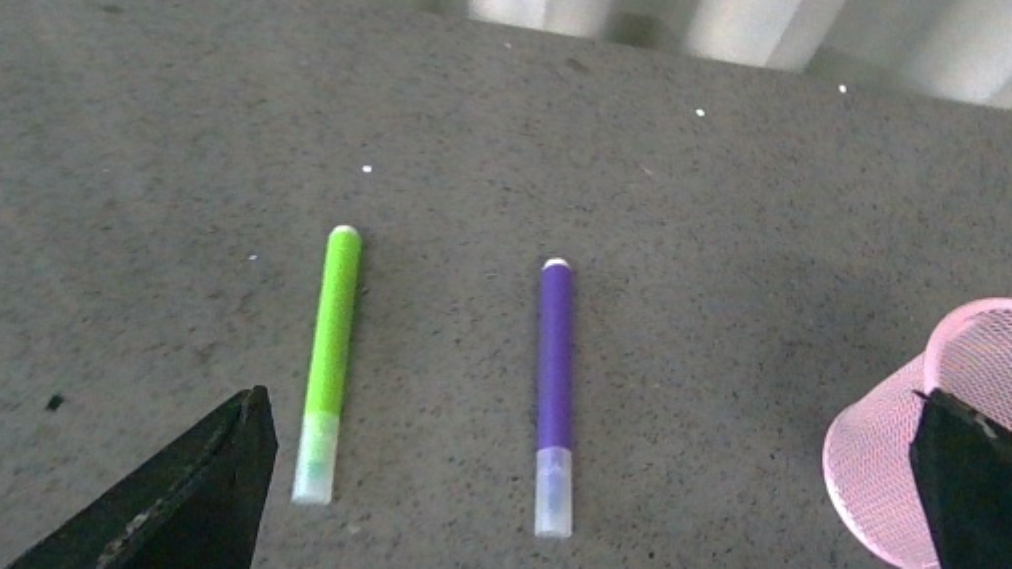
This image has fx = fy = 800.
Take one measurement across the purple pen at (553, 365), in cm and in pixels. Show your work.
Real size ≈ 13.1 cm
Opposite edges: (553, 260), (553, 536)
Size in pixels = 536 - 260 = 276 px
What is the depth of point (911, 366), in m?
0.32
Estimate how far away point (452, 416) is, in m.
0.36
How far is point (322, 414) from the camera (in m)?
0.34
